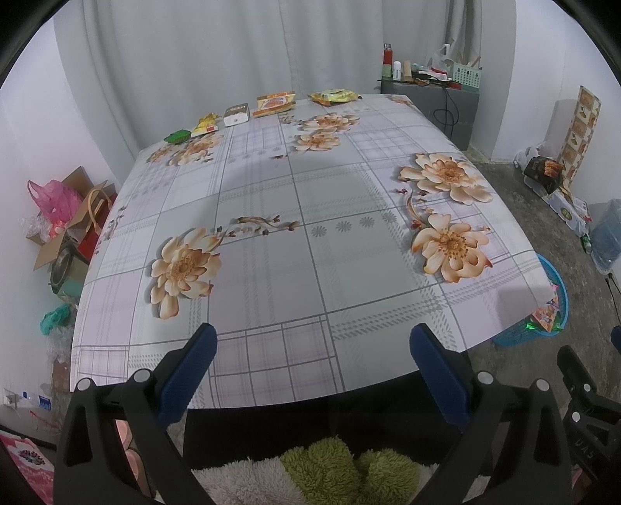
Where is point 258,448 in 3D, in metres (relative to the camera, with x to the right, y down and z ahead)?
(-0.040, 0.144, 0.140)

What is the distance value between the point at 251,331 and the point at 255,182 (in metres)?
0.200

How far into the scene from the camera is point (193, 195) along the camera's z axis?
1.004 ft

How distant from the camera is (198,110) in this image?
0.882 metres

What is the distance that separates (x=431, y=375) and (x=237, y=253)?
0.661 feet

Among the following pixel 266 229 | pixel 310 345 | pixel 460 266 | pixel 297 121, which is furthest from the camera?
pixel 297 121

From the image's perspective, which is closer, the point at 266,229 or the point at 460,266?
the point at 460,266

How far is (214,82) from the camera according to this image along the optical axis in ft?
2.600

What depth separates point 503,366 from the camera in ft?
1.632

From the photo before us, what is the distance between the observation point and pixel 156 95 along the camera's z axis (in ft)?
2.462

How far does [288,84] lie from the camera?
0.883 meters

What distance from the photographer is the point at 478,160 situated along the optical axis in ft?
3.489

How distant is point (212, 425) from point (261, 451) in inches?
1.78

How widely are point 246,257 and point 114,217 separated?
0.318 meters

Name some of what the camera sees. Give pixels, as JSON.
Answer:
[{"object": "blue basket", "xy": [559, 311]}]

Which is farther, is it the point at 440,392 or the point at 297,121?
the point at 297,121

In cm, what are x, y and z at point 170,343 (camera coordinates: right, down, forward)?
(-12.6, 7.3, 18.0)

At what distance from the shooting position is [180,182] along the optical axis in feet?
1.102
